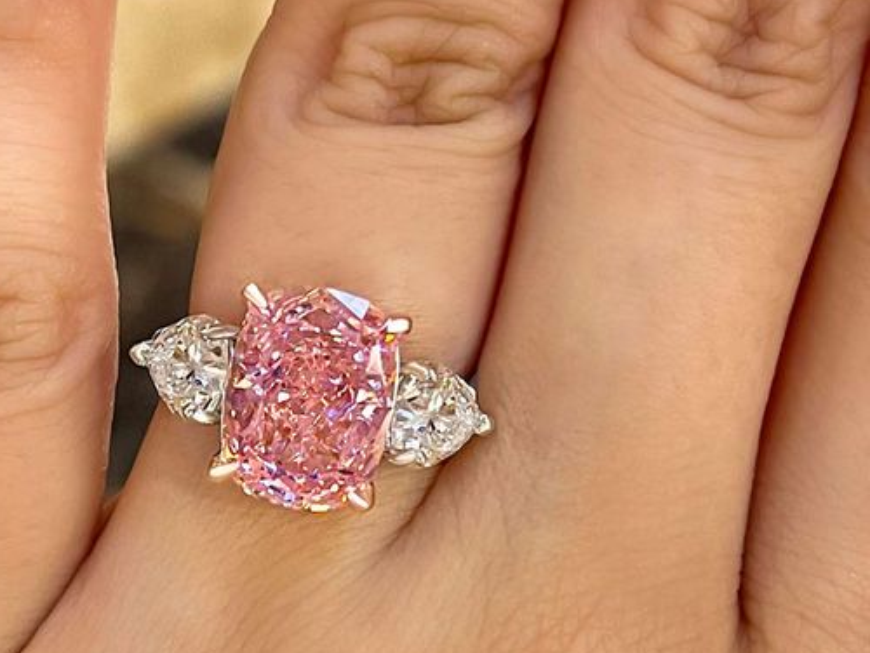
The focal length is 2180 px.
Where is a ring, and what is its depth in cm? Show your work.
Position in the image: (312, 397)
Edge pixels: (134, 359), (489, 432)
Apparent span = √((489 - 134)² + (432 - 359)²) = 362 px
Actual span ≈ 2.0 cm
Depth = focal length · actual span / apparent span = 2180 · 2.0 / 362 = 12.0 cm
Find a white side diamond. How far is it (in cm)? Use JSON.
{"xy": [190, 366], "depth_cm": 12.1}
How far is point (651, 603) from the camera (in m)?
0.12
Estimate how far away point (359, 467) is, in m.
0.12
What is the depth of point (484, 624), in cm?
12.5
